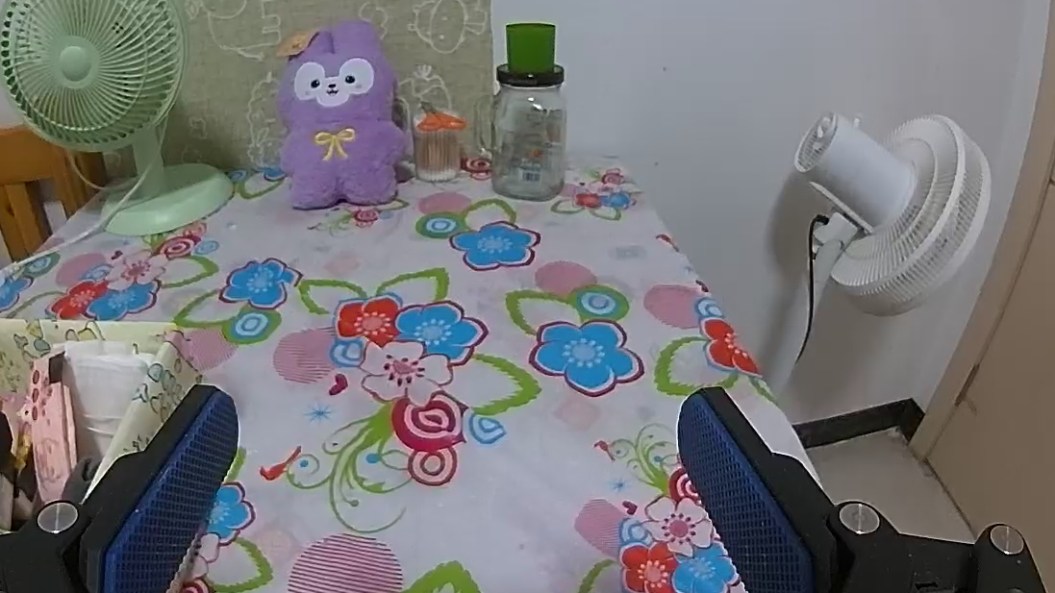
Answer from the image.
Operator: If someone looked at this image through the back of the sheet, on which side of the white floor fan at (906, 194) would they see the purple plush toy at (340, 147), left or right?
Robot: Right.
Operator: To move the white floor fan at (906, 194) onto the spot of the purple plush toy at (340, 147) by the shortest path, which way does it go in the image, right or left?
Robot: Left.
